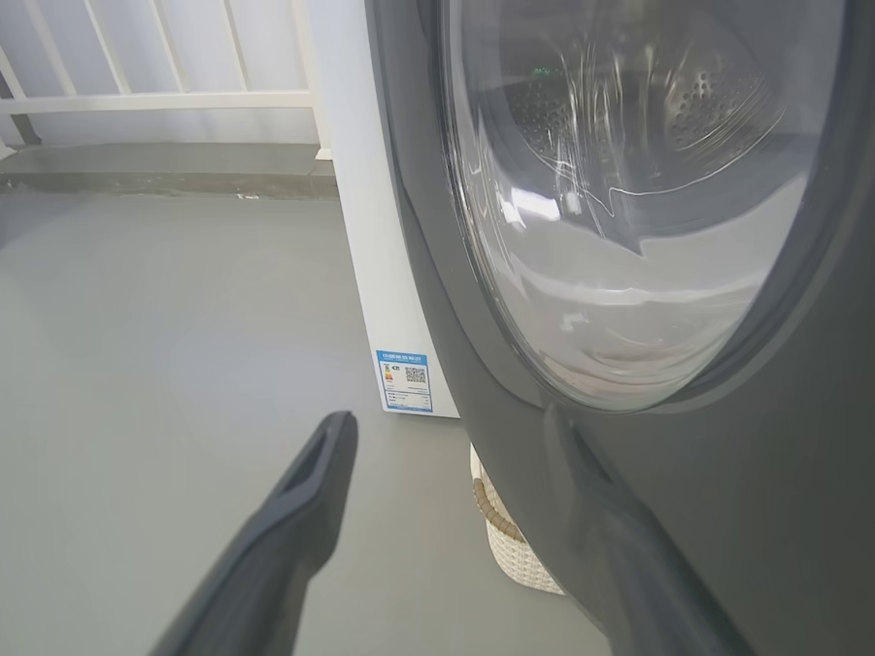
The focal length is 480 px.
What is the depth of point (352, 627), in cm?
47.5
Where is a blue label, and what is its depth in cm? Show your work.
Pixel: (407, 381)
Endpoints: (380, 385), (429, 379)
Apparent span = √((429 − 380)² + (385 − 379)²) = 49 px
Real span ≈ 6.8 cm
Distance = focal length × real span / apparent span = 480 × 6.8 / 49 = 66.6 cm
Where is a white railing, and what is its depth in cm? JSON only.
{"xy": [134, 96], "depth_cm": 124.8}
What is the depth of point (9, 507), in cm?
58.9
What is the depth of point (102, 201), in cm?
137.5
